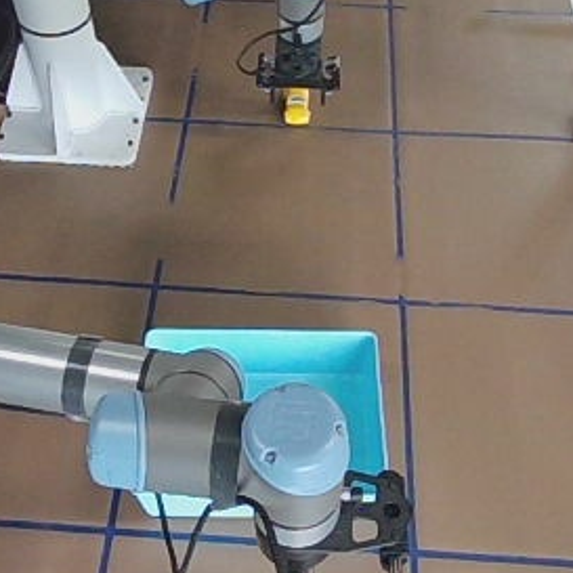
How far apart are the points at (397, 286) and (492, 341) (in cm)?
17.2
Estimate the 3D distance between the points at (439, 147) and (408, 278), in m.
0.326
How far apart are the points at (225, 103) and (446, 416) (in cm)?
75.9
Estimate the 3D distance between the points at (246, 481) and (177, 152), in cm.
98.2
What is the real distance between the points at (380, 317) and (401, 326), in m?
0.035
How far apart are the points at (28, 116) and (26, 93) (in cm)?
4.2
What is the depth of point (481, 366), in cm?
117.3
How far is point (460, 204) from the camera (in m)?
1.359
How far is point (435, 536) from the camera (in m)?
1.019
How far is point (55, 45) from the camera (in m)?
1.296
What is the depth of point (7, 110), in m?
1.473
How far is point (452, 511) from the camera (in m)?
1.038
